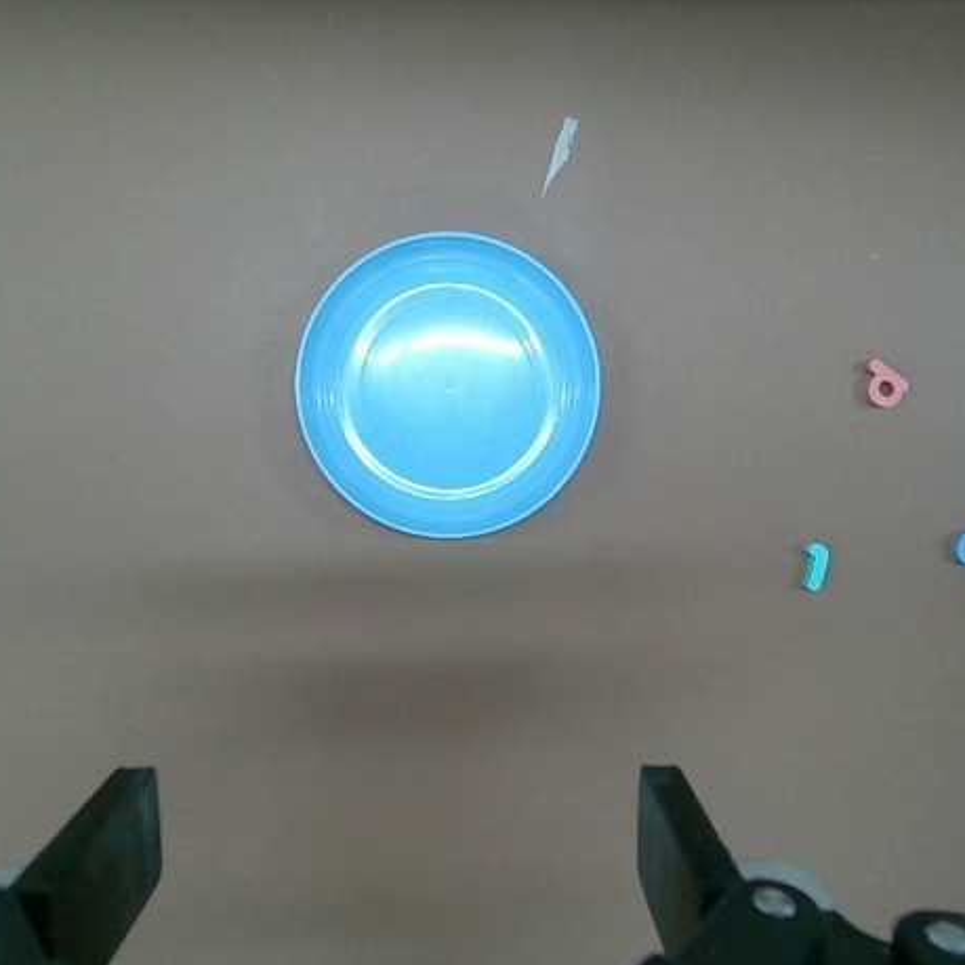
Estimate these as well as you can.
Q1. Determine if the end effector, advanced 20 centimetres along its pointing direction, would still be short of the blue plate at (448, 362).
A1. yes

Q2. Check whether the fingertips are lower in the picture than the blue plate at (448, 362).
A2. yes

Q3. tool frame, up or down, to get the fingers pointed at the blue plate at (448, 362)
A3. up

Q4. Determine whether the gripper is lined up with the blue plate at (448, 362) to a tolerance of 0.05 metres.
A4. no

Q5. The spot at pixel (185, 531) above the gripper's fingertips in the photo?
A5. yes

